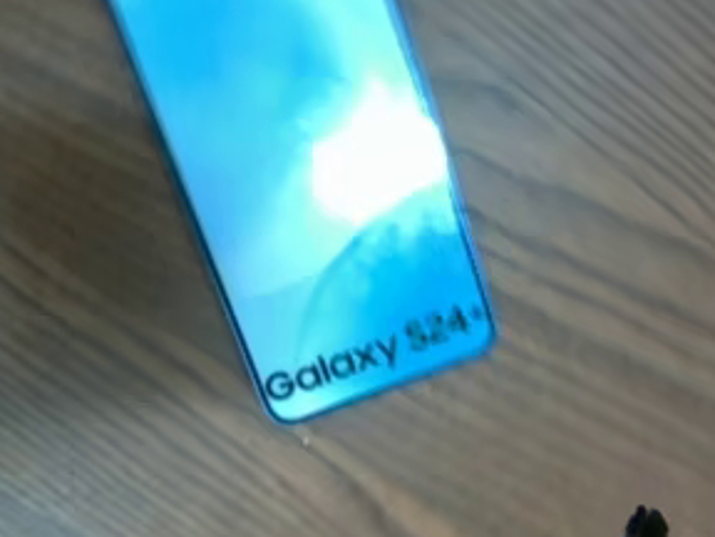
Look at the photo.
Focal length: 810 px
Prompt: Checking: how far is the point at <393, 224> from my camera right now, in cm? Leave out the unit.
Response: 24.3

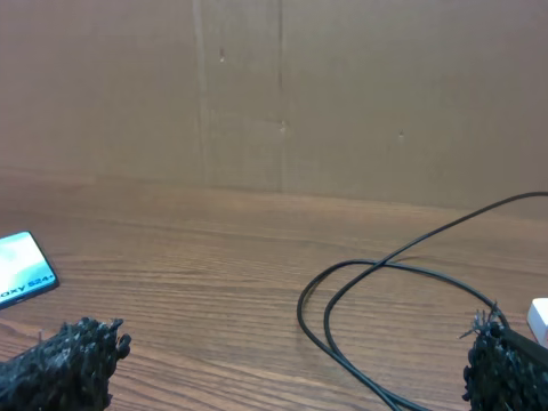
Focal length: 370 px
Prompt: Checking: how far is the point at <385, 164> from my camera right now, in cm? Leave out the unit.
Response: 59.8

